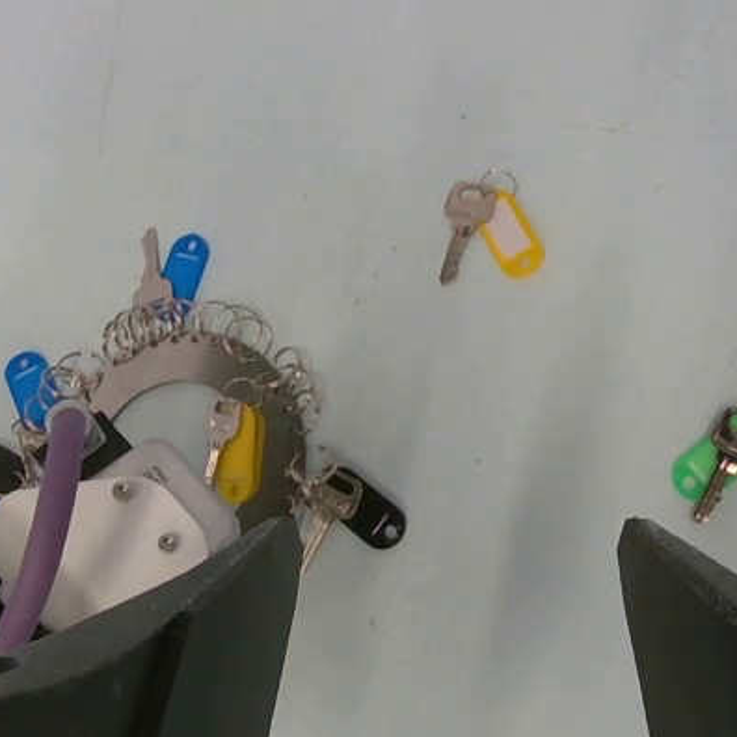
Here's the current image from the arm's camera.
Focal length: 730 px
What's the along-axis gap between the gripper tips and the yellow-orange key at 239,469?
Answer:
about 5.3 inches
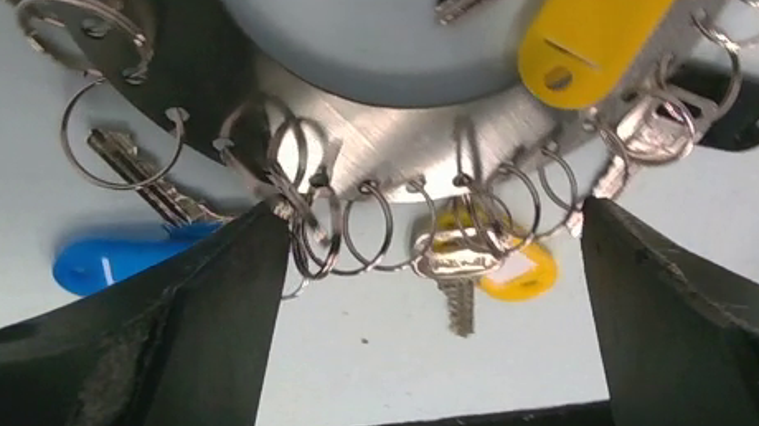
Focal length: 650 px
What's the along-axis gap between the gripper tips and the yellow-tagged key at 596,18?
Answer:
about 0.9 inches
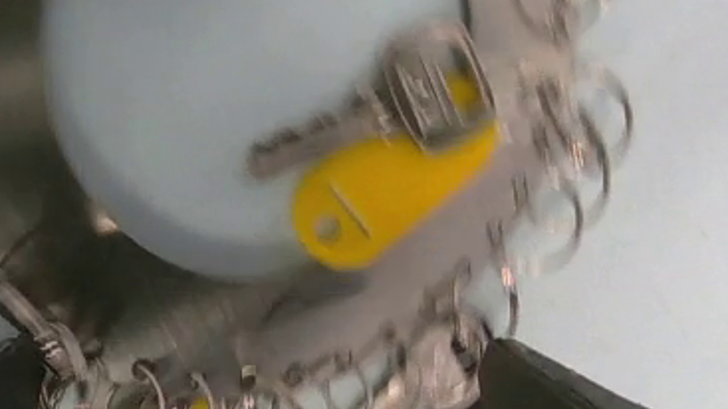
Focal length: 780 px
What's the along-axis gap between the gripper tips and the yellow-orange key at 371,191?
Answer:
about 1.5 inches
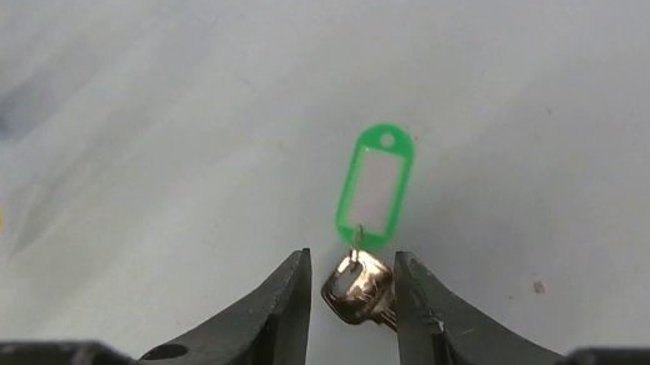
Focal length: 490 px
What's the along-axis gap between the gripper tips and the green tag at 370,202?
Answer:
about 1.5 inches
